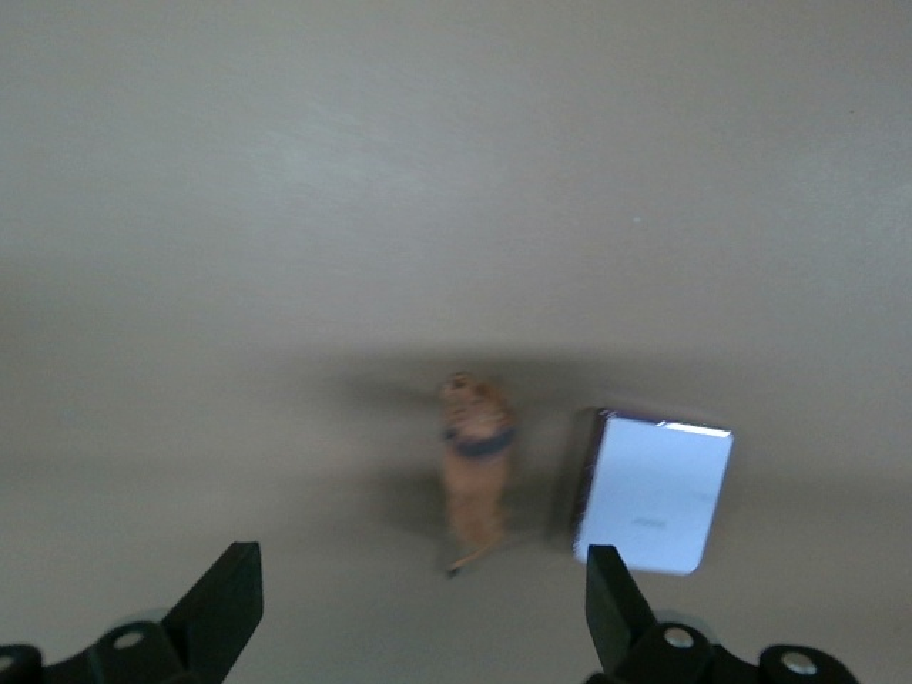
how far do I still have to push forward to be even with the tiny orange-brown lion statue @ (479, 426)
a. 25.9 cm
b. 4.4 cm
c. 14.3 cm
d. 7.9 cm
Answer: d.
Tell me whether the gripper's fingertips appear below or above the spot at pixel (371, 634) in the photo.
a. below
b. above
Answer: b.
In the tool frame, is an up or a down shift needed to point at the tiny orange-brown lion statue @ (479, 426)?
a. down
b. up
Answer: b.
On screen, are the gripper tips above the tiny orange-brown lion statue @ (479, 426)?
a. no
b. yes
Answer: a.
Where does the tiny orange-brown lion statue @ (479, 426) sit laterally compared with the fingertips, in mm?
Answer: Right 18 mm
